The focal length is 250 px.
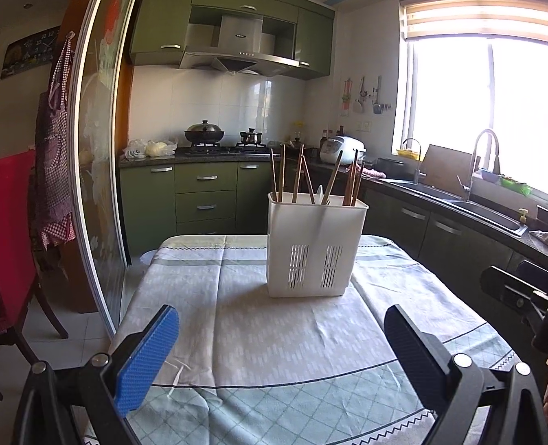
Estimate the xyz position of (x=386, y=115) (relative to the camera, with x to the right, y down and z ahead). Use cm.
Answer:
(85.4, -83.6, 166.7)

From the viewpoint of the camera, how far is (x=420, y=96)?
1.47m

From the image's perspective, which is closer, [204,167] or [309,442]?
[309,442]

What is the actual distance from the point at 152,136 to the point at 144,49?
811mm

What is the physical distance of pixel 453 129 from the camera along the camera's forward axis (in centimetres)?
128.5

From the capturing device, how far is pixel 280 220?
0.34 meters

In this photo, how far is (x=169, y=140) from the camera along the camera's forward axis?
2.02 m

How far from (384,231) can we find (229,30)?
1.95 m

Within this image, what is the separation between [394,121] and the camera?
1613mm

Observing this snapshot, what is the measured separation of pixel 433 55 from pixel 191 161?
6.457ft

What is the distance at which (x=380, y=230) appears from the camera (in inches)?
46.29

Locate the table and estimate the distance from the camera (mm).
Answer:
[242,363], 261 mm

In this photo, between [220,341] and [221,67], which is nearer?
[220,341]

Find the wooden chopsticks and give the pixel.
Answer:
(329, 184)

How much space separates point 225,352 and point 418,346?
25.9 centimetres

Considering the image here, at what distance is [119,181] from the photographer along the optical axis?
5.059ft

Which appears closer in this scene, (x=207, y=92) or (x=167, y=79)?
(x=167, y=79)

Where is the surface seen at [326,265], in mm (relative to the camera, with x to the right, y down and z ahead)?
(81, 65, 375)

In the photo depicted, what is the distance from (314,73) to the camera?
205.5 centimetres

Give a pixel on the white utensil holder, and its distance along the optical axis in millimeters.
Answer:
(316, 249), 363 millimeters
